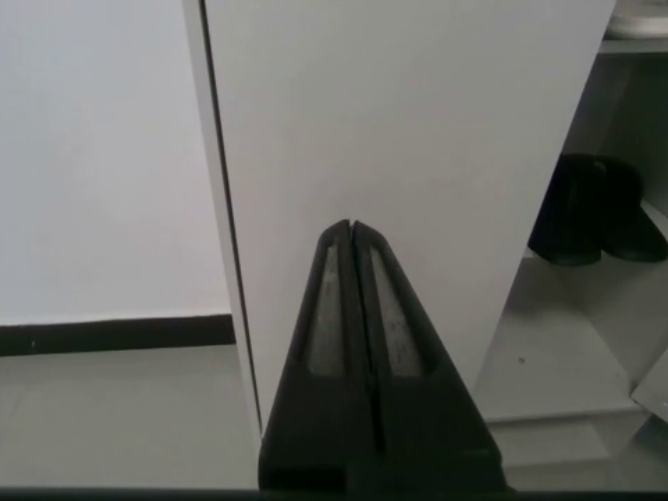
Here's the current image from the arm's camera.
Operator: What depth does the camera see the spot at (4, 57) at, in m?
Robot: 0.478
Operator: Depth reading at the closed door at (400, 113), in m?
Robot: 0.282
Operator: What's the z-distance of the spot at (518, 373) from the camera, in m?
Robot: 0.603
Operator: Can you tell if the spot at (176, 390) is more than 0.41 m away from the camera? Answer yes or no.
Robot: yes
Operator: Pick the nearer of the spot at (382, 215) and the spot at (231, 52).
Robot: spot at (231, 52)
